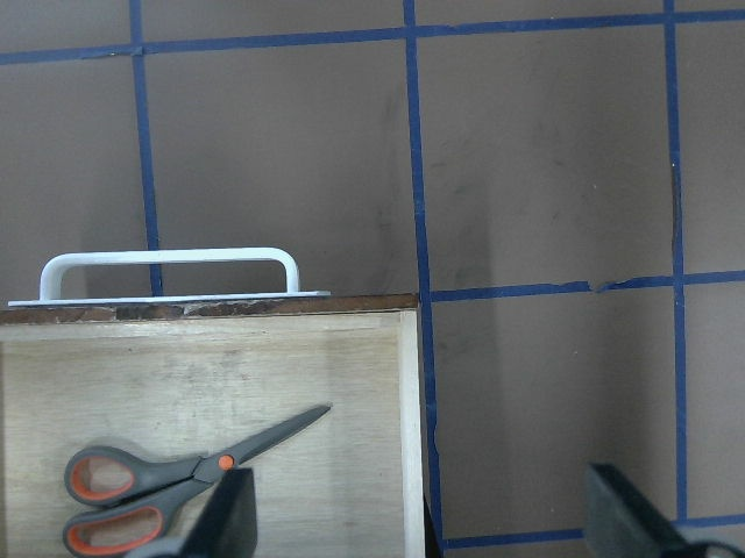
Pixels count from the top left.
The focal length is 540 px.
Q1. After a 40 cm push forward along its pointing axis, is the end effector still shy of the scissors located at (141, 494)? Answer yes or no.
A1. No.

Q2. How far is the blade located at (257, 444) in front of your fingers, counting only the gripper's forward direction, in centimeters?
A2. 21.5 cm.

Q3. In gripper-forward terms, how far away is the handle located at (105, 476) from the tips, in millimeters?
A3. 214 mm.

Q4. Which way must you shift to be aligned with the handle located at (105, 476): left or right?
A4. Left.

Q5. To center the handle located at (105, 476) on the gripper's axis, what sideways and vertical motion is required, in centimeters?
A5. Left: 20.4 cm / down: 10.2 cm.

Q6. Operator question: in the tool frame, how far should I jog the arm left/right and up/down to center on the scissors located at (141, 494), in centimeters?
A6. Left: 17.6 cm / down: 11.2 cm.

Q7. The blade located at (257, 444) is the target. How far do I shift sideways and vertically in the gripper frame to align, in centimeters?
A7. Left: 9.6 cm / down: 7.9 cm.

